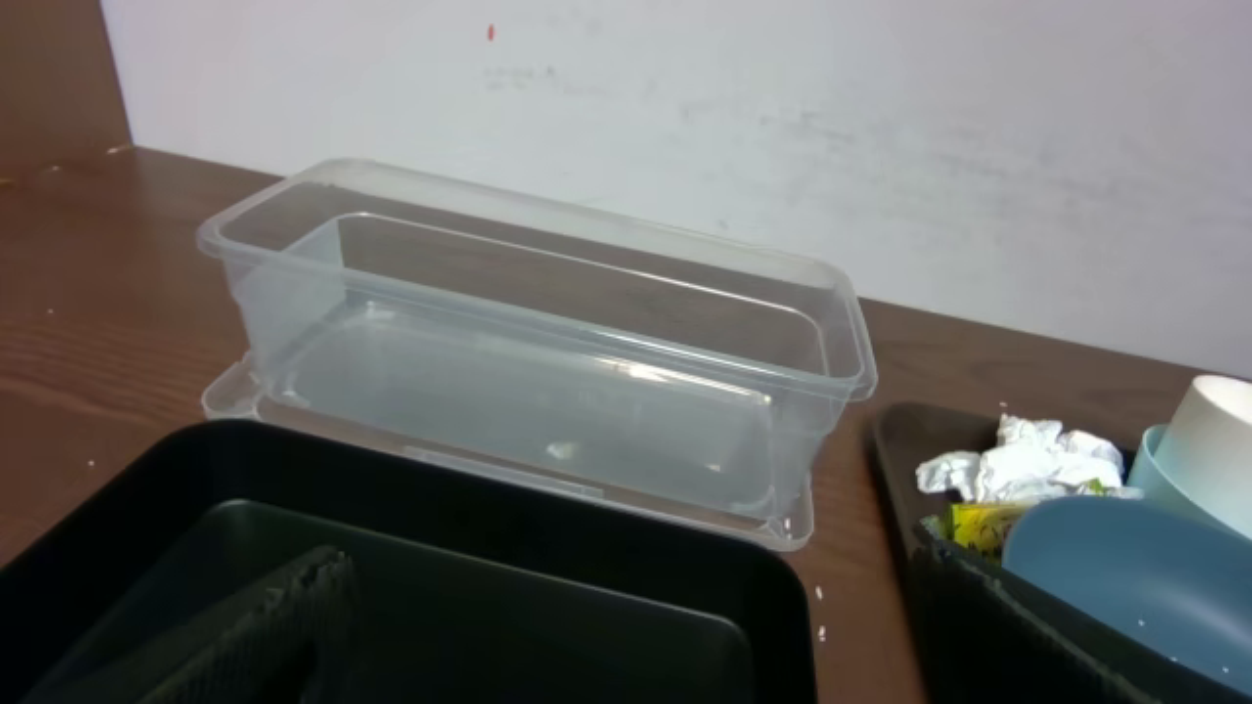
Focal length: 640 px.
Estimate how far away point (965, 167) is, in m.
0.55
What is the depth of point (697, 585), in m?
0.28
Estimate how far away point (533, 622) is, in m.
0.27
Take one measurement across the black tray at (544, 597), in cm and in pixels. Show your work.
Physical span ≈ 26.8 cm
Edge pixels: (16, 561), (779, 561)
Span in the image = 779 - 16 = 763 px
